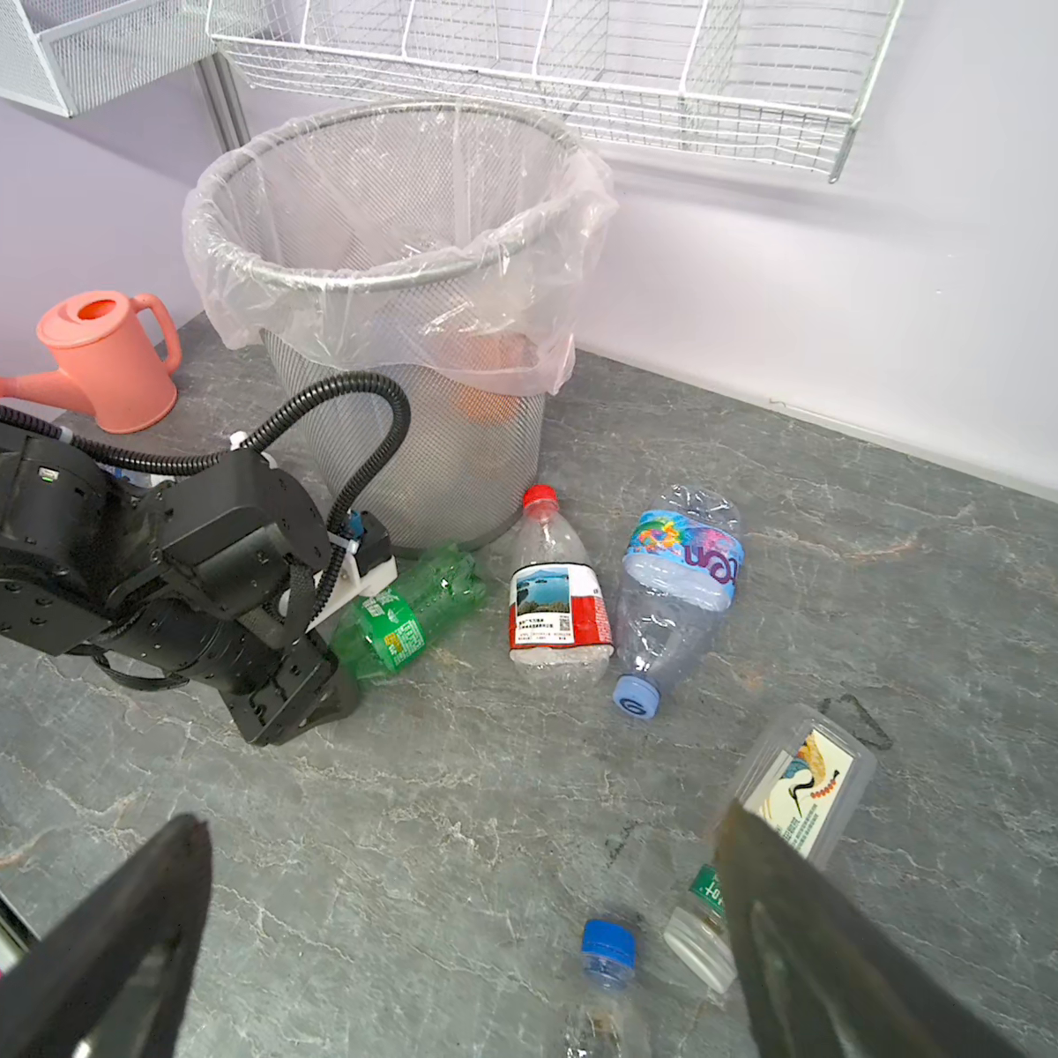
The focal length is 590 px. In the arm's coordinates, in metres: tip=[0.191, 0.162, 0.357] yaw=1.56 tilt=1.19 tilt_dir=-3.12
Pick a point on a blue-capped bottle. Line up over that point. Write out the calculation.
Blue-capped bottle: at (686, 553)
Going straight down, the gripper lands at: (503, 1019)
Gap right in the picture ≈ 0.159 m
Gap up in the picture ≈ 0.277 m
Picture right, in the arm's axes = (cos(yaw), sin(yaw)) = (cos(1.56), sin(1.56)) = (0.011, 1.000)
Picture up, in the arm's axes = (-sin(yaw), cos(yaw)) = (-1.000, 0.011)
Move = gap right × picture right + gap up × picture up = 0.159 × (0.011, 1.000) + 0.277 × (-1.000, 0.011) = (-0.275, 0.162) m
New position = tip + move = (0.191, 0.162) + (-0.275, 0.162) = (-0.084, 0.324) m
Length of the move = √((-0.275)² + 0.162²) = 0.319 m
Lined up before moving (within 0.02 m)? 0.319 ≥ 0.02, so no
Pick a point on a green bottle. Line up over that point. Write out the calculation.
Green bottle: at (386, 629)
Going straight down, the gripper lands at: (503, 1019)
Gap right in the picture ≈ -0.077 m
Gap up in the picture ≈ 0.205 m
Picture right, in the arm's axes = (cos(yaw), sin(yaw)) = (cos(1.56), sin(1.56)) = (0.011, 1.000)
Picture up, in the arm's axes = (-sin(yaw), cos(yaw)) = (-1.000, 0.011)
Move = gap right × picture right + gap up × picture up = -0.077 × (0.011, 1.000) + 0.205 × (-1.000, 0.011) = (-0.206, -0.075) m
New position = tip + move = (0.191, 0.162) + (-0.206, -0.075) = (-0.015, 0.087) m
Length of the move = √((-0.206)² + (-0.075)²) = 0.219 m
Lined up before moving (within 0.02 m)? 0.219 ≥ 0.02, so no
